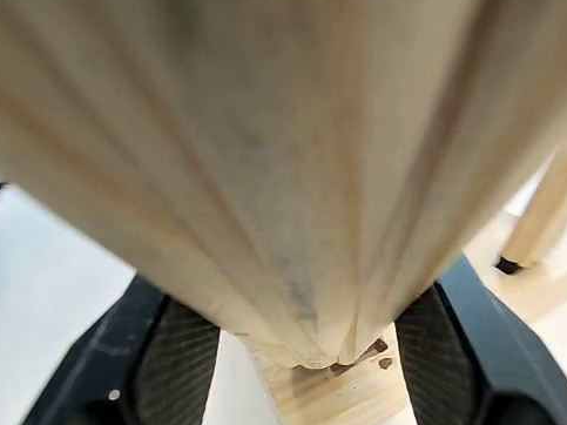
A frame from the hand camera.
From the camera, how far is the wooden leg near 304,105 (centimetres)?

approximately 4.3 centimetres

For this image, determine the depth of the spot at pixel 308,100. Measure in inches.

approximately 1.7 inches

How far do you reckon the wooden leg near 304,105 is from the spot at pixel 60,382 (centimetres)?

approximately 5.8 centimetres

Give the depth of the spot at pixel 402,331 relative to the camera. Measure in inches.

approximately 3.0 inches

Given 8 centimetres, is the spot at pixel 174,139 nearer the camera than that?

yes

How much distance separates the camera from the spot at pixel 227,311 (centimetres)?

approximately 7.0 centimetres

